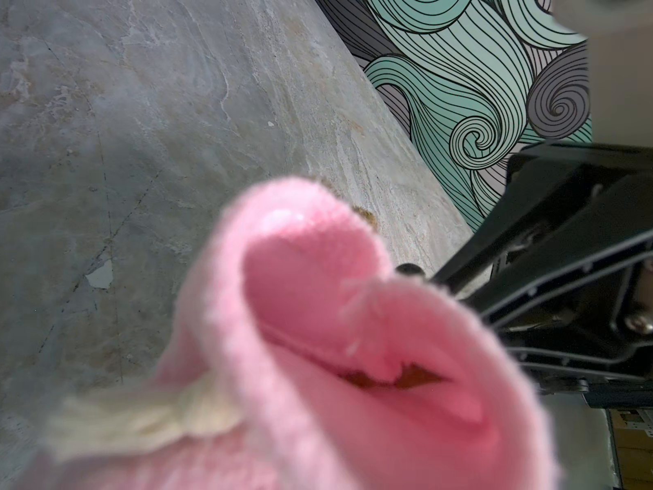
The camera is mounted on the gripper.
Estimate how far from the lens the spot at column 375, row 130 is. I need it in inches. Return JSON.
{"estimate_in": 20.4}
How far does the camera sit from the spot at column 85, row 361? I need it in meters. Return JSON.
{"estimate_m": 0.192}
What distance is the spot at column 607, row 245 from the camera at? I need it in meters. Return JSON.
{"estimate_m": 0.069}
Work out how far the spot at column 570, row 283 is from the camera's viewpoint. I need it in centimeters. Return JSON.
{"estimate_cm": 7.4}
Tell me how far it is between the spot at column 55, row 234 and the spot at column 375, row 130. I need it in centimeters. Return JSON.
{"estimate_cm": 46.3}
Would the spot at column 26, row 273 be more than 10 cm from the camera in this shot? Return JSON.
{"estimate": true}
